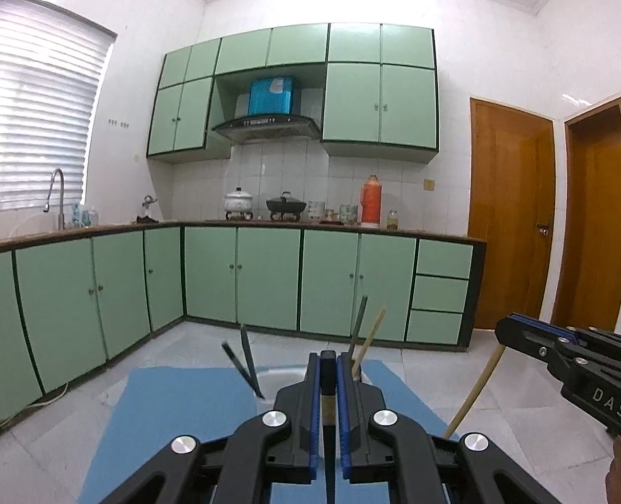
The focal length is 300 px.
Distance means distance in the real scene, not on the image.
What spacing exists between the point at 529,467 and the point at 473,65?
291.3 cm

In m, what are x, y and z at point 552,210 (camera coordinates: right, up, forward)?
(2.127, 0.451, 1.943)

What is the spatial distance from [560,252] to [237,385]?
9.162 ft

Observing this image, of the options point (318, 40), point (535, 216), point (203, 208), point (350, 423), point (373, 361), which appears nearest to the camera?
point (350, 423)

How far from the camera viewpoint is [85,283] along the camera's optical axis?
117.2 centimetres

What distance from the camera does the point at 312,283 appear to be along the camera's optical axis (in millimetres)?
1900

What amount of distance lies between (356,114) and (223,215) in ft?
4.685

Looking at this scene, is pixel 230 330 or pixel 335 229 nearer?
pixel 335 229

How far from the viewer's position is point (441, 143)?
2.110m

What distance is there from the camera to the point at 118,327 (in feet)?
4.604

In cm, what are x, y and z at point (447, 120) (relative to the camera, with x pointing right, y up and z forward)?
(110.4, 113.0, 207.6)

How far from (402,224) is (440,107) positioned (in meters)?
1.078

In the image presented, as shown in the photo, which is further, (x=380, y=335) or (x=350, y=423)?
(x=380, y=335)

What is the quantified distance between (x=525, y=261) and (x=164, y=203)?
10.870ft

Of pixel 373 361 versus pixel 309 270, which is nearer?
pixel 373 361

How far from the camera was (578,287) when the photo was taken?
1.785m

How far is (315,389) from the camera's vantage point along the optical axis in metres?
0.088

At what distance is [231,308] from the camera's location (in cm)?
205.5

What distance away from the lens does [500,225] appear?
6.816 ft

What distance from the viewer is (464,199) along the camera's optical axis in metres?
2.117

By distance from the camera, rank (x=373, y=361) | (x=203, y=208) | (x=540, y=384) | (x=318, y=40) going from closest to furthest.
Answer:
(x=373, y=361)
(x=540, y=384)
(x=318, y=40)
(x=203, y=208)

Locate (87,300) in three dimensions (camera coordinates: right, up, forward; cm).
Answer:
(-115.8, -20.6, 118.3)

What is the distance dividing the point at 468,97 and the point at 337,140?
131.2 centimetres
